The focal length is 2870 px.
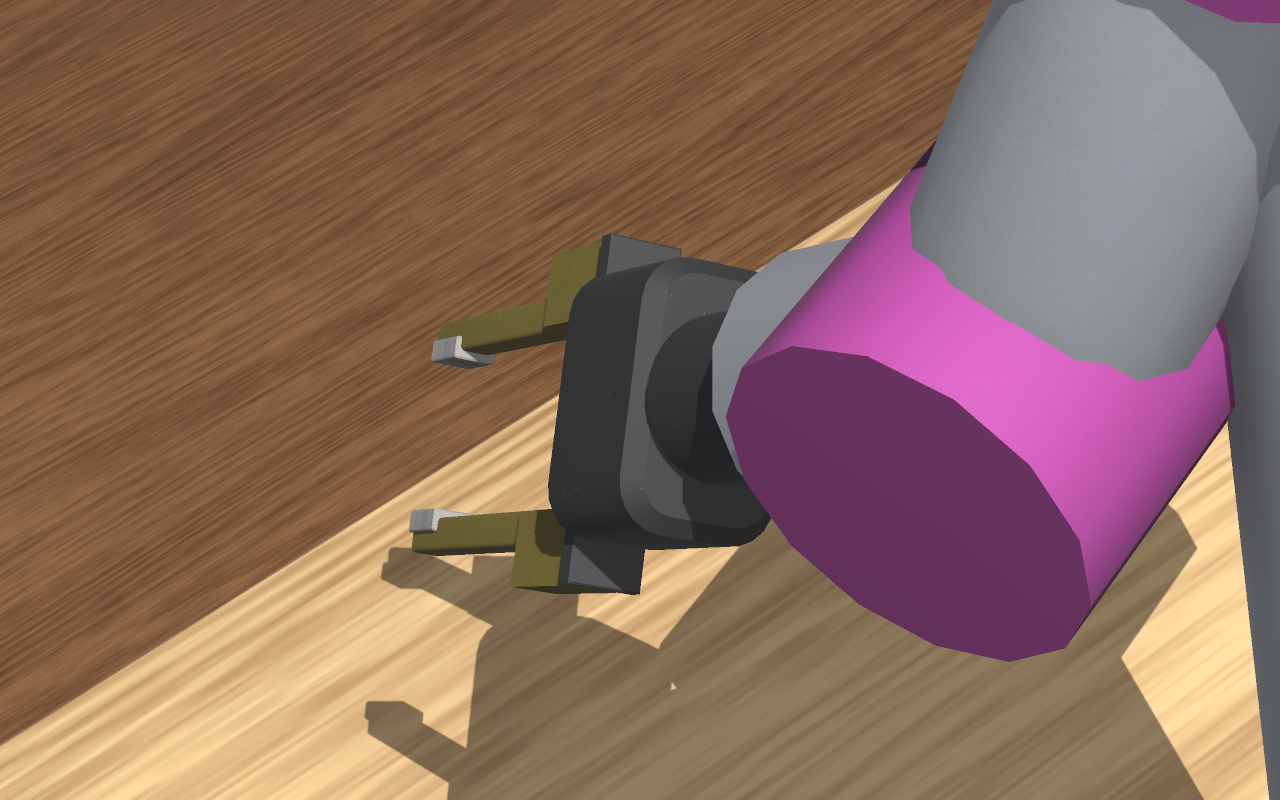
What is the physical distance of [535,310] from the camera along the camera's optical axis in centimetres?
76.1

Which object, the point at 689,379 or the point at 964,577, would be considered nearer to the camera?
the point at 964,577

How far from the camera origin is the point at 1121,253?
50.1 centimetres

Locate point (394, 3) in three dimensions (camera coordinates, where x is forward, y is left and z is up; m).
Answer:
(2.217, 0.190, 0.306)

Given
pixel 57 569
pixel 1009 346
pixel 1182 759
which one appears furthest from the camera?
pixel 57 569

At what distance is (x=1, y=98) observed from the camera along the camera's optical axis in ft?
7.13

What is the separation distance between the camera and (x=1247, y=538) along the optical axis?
58.5cm

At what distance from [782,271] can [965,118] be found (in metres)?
0.10

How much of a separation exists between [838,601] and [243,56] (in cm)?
124.6

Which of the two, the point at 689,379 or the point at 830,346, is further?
the point at 689,379

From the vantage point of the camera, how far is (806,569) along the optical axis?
3.471 feet

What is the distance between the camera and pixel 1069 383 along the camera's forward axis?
518 mm

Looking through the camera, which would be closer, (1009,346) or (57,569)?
(1009,346)

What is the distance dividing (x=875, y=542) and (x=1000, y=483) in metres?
0.05

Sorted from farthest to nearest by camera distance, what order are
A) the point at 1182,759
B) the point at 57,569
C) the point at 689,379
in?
the point at 57,569 > the point at 1182,759 > the point at 689,379

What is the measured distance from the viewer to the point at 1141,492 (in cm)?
53.1

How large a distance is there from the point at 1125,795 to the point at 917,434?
1.641ft

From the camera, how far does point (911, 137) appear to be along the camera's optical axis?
2101 mm

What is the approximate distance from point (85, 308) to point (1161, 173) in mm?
1622

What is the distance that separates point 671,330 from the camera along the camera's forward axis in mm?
668

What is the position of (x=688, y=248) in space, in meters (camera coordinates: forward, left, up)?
(2.044, -0.035, 0.108)

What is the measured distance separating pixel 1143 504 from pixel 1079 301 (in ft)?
0.15

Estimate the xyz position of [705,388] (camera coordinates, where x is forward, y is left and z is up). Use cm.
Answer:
(63.6, -1.5, 0.3)
